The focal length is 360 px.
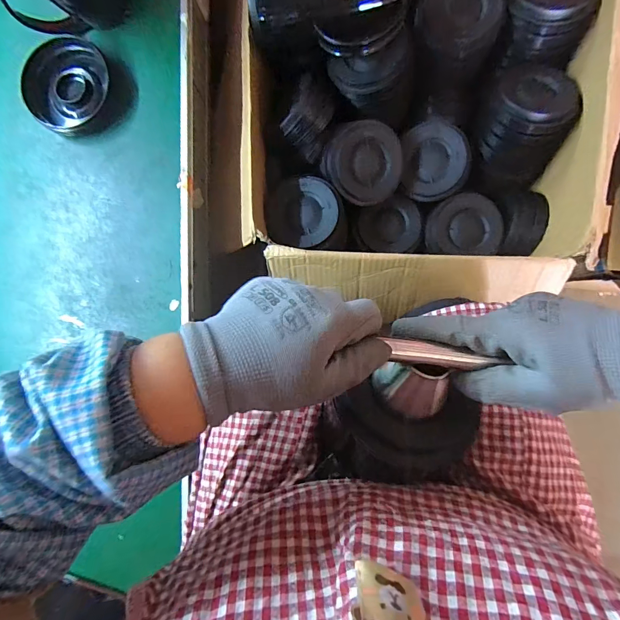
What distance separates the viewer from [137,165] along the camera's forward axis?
49.7 centimetres

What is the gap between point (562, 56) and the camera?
1.885ft

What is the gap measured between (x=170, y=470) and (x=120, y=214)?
417mm

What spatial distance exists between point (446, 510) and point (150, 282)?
1.419 feet

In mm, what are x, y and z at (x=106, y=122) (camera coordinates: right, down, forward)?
(-283, -261, 504)

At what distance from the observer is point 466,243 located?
0.604 metres

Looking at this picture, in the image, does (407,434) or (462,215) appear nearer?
(407,434)

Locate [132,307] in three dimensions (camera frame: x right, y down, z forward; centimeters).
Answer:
(-24.2, -0.4, 49.4)

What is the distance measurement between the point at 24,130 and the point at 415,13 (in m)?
0.583

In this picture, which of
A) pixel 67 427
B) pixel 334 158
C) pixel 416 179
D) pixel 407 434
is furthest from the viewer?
pixel 416 179

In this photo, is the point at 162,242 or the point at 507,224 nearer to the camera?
the point at 162,242

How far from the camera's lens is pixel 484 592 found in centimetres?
19.3

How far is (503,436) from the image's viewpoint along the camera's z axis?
34.5cm

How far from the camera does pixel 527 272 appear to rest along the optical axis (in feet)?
1.612

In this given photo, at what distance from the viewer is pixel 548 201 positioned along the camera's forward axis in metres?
0.579

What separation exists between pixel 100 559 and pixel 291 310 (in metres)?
0.461

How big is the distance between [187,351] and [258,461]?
0.687 ft

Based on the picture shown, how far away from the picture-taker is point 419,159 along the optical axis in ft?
1.978

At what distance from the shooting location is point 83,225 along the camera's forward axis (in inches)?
19.67

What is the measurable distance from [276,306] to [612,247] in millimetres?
902

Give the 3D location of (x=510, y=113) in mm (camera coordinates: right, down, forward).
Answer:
(295, -289, 532)

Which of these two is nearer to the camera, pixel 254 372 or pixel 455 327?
pixel 254 372

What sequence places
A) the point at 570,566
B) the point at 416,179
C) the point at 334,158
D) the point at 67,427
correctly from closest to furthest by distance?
the point at 67,427
the point at 570,566
the point at 334,158
the point at 416,179
